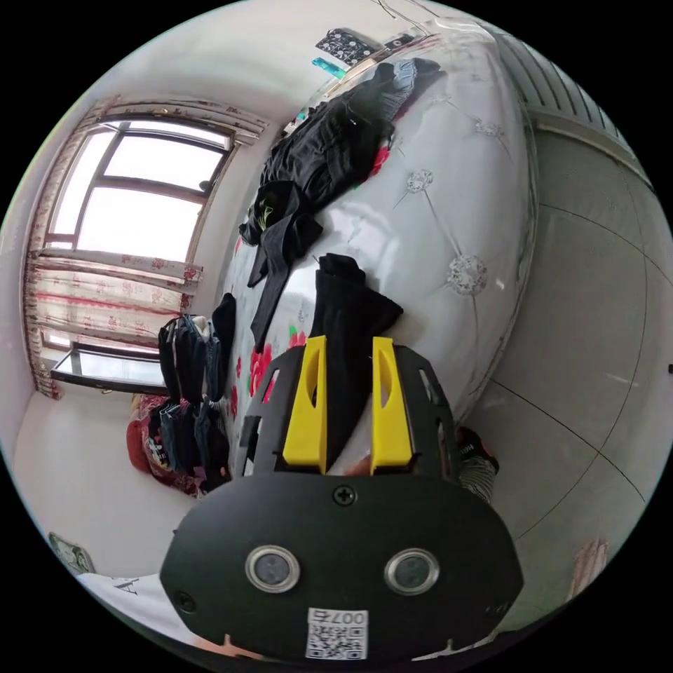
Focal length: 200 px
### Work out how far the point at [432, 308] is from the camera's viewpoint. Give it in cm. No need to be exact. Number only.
20

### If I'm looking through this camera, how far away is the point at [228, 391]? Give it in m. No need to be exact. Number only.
0.98

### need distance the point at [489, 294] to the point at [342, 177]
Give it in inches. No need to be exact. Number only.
14

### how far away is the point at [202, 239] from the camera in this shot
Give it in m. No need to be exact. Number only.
1.64

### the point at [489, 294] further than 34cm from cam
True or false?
False

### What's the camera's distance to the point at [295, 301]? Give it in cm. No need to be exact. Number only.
43

